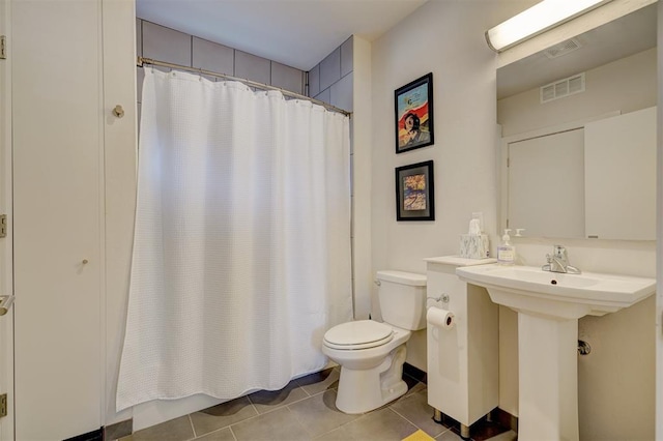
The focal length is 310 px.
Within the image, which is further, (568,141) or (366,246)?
(366,246)

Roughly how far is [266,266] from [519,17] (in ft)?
6.06

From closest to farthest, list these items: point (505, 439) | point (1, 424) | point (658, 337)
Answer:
point (658, 337)
point (1, 424)
point (505, 439)

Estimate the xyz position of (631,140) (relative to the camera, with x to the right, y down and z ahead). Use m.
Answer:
(1.17, -0.31, 1.20)

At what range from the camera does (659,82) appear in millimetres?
690

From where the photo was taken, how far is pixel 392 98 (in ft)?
7.38

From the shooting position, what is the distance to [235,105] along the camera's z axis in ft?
5.81

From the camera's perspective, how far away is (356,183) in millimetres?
2369

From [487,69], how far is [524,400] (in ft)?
5.32

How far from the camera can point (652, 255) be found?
1.16m

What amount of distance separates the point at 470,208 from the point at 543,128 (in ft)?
1.69

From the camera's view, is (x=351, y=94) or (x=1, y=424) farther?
(x=351, y=94)

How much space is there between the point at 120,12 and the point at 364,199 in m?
1.79

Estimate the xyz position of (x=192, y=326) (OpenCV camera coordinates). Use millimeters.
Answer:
(-752, 573, 1660)

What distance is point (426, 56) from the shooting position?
79.0 inches

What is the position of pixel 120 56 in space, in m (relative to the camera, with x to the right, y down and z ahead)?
(-1.03, -0.81, 1.51)

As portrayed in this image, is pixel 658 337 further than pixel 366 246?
No

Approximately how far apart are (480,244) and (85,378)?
2.04 metres

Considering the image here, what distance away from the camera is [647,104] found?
1164 mm

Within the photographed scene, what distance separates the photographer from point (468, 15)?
1.76m

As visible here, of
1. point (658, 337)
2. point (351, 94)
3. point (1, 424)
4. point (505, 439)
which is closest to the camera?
point (658, 337)

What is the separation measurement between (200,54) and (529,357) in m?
2.82

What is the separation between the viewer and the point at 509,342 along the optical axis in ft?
5.31
